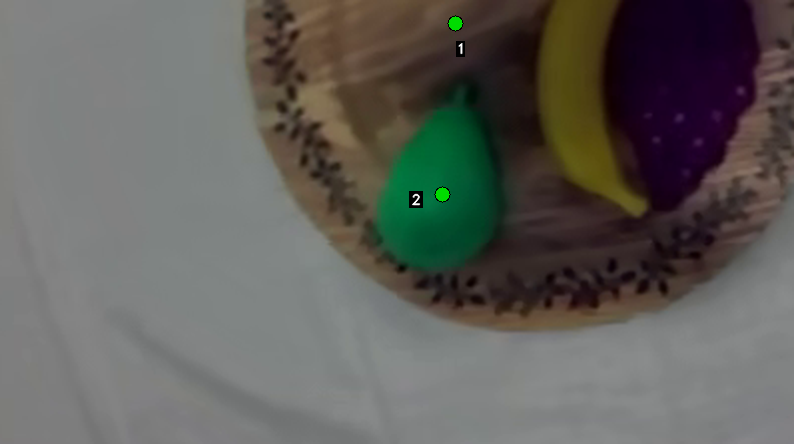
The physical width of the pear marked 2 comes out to 5.7 cm.
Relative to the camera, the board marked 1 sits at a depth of 39.3 cm.
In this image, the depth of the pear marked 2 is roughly 34.2 cm.
